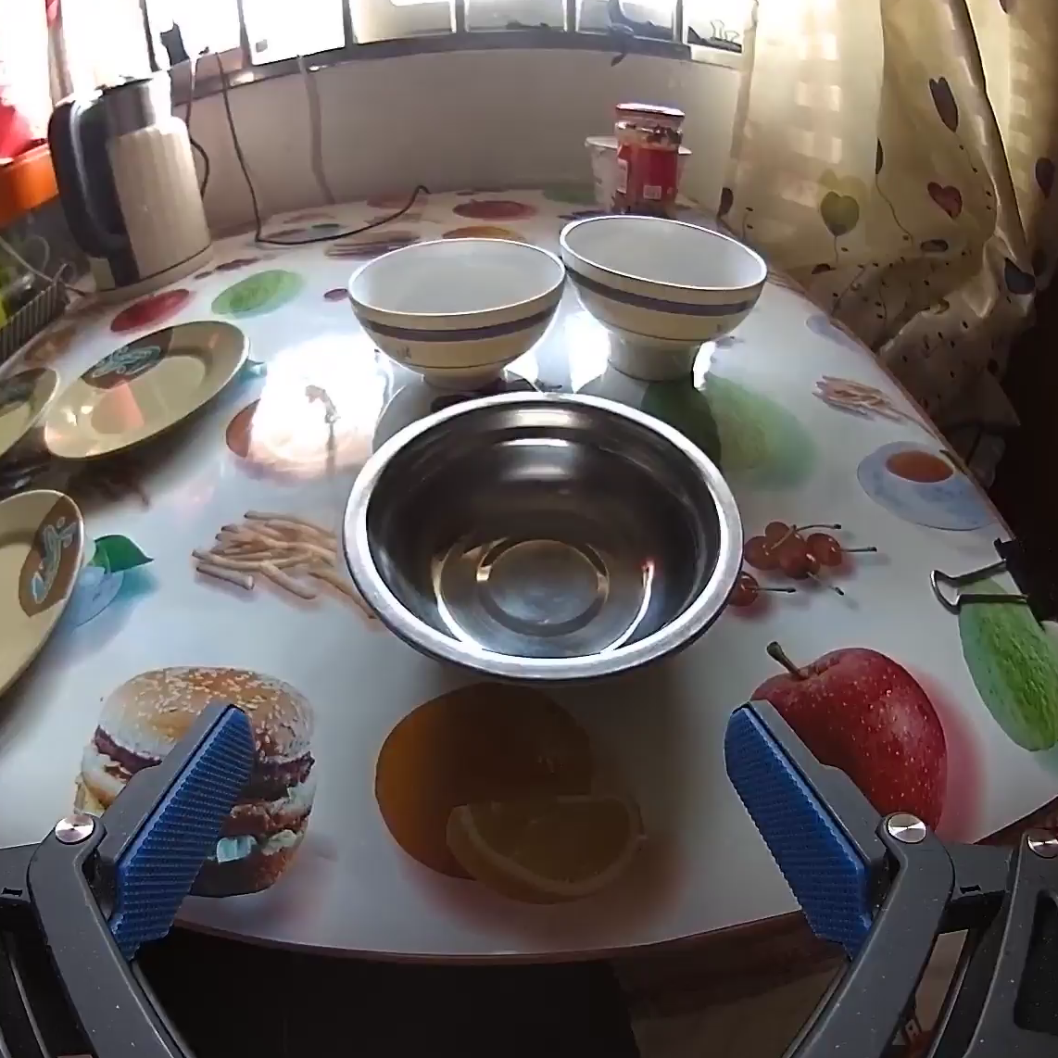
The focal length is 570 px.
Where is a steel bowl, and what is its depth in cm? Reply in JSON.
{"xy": [523, 535], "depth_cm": 21.9}
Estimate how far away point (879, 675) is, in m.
0.17
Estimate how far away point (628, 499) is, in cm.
21.2
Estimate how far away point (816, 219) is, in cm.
47.9
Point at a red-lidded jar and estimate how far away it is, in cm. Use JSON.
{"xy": [648, 130], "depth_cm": 40.0}
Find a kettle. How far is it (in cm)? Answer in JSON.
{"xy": [122, 156], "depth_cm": 37.3}
